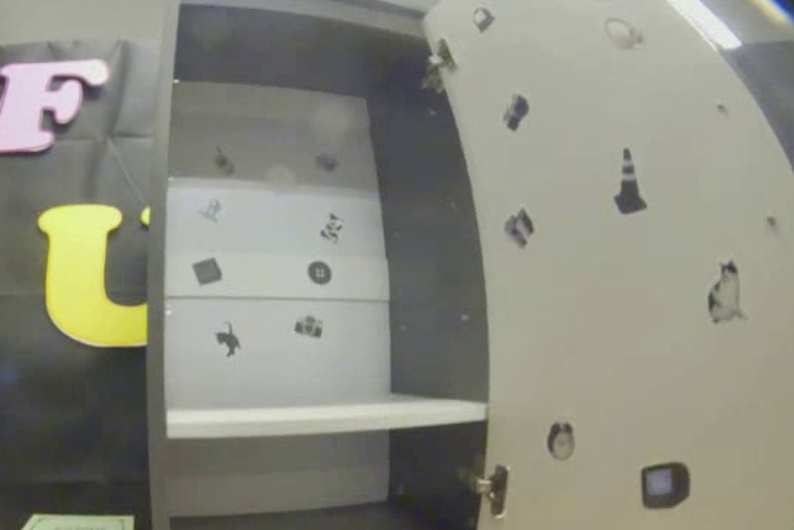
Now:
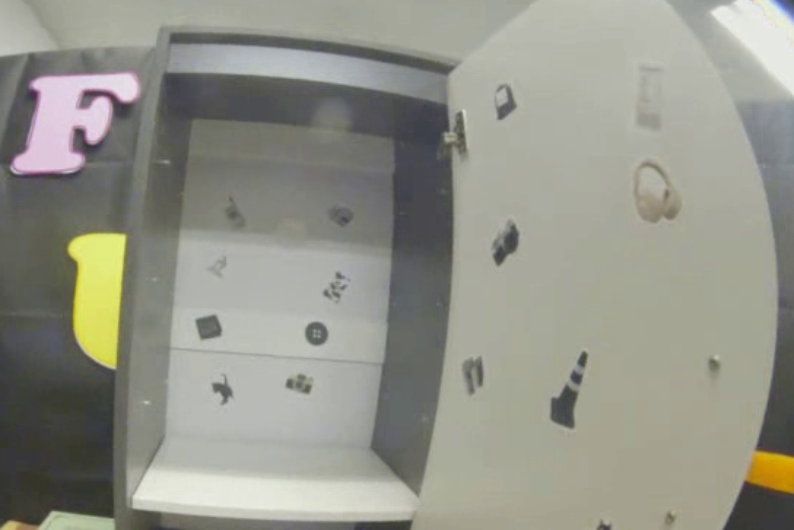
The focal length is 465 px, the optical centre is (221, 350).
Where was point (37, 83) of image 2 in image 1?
[5, 70]
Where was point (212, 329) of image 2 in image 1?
[211, 273]
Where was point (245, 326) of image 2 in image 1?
[246, 268]
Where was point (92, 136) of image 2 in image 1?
[62, 116]
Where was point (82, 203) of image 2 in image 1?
[50, 180]
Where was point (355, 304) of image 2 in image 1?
[352, 243]
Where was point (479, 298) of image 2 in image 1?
[503, 168]
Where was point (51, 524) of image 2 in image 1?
[35, 527]
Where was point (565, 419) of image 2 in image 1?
[634, 204]
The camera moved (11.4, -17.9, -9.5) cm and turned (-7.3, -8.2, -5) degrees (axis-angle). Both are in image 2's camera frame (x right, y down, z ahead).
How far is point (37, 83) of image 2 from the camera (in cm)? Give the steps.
Match in image 1: (5, 70)
Lens distortion: too large to triangulate
Estimated depth: about 92.1 cm
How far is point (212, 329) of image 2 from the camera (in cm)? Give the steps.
Match in image 1: (211, 273)
Lens distortion: too large to triangulate
Estimated depth: about 78.0 cm
